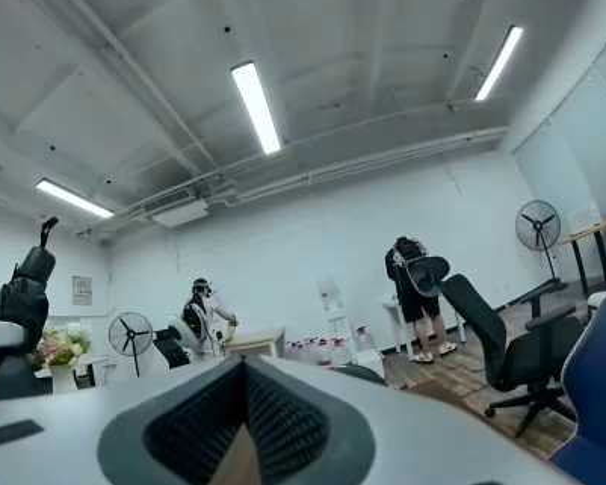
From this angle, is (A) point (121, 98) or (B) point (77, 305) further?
(B) point (77, 305)

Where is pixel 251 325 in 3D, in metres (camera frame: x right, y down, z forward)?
(-0.699, 1.192, 3.090)

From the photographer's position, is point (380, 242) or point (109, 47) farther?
point (380, 242)

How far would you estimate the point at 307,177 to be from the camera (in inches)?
121.39

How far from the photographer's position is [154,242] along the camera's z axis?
138.29 inches

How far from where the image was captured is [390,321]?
2.969 m

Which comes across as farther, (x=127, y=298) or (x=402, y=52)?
(x=127, y=298)

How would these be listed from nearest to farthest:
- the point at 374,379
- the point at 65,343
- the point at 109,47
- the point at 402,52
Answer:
the point at 65,343, the point at 374,379, the point at 109,47, the point at 402,52

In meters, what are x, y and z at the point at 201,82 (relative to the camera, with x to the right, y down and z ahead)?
(-1.016, -1.761, 2.002)

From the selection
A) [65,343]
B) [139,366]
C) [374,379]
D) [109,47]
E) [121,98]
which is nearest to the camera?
[65,343]

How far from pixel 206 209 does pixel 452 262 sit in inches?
145.19

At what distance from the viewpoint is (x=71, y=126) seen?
1539 mm

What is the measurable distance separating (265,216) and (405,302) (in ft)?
7.354

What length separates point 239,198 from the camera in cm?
305.5

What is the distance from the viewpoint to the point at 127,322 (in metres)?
2.946

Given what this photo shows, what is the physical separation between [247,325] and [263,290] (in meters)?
0.558

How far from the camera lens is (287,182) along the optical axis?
3013 mm

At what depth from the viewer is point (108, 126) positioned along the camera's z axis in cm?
180.8

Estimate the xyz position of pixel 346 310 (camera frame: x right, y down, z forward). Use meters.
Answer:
(0.600, 0.901, 3.049)

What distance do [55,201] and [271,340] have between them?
3.725 metres

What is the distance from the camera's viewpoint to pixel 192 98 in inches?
83.98

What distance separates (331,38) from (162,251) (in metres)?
3.977

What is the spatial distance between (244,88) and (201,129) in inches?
52.42
